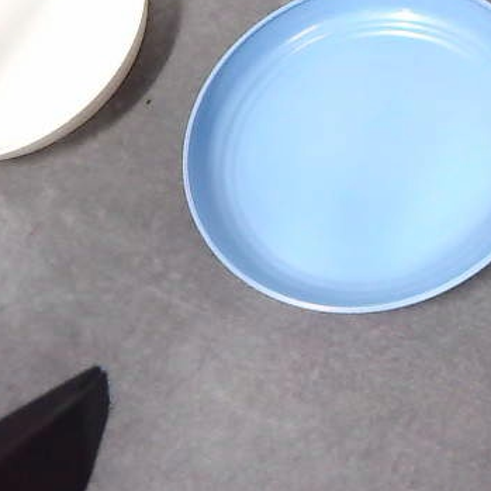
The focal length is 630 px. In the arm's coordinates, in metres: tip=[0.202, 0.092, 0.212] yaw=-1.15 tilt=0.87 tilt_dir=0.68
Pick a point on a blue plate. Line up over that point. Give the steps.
Blue plate: pixel (373, 139)
Where the gripper would land: (432, 480)
Gap right in the image ≈ -0.017 m
Gap up in the image ≈ 0.177 m
Image right, in the arm's axes = (cos(yaw), sin(yaw)) = (cos(-1.15), sin(-1.15)) = (0.408, -0.913)
Image up, in the arm's axes = (-sin(yaw), cos(yaw)) = (0.913, 0.408)
Move = gap right × image right + gap up × image up = -0.017 × (0.408, -0.913) + 0.177 × (0.913, 0.408) = (0.155, 0.088) m
New position = tip + move = (0.202, 0.092) + (0.155, 0.088) = (0.357, 0.180) m
Length of the move = √(0.155² + 0.088²) = 0.178 m
Lined up already (within 0.02 m)? 0.178 ≥ 0.02, so no
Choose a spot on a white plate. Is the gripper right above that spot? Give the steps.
White plate: pixel (14, 34)
Where the gripper would land: (432, 480)
Gap right in the image ≈ -0.266 m
Gap up in the image ≈ 0.296 m
Image right, in the arm's axes = (cos(yaw), sin(yaw)) = (cos(-1.15), sin(-1.15)) = (0.408, -0.913)
Image up, in the arm's axes = (-sin(yaw), cos(yaw)) = (0.913, 0.408)
Move = gap right × image right + gap up × image up = -0.266 × (0.408, -0.913) + 0.296 × (0.913, 0.408) = (0.162, 0.364) m
New position = tip + move = (0.202, 0.092) + (0.162, 0.364) = (0.364, 0.456) m
Length of the move = √(0.162² + 0.364²) = 0.398 m
Lined up (within 0.02 m)? 0.398 ≥ 0.02, so no
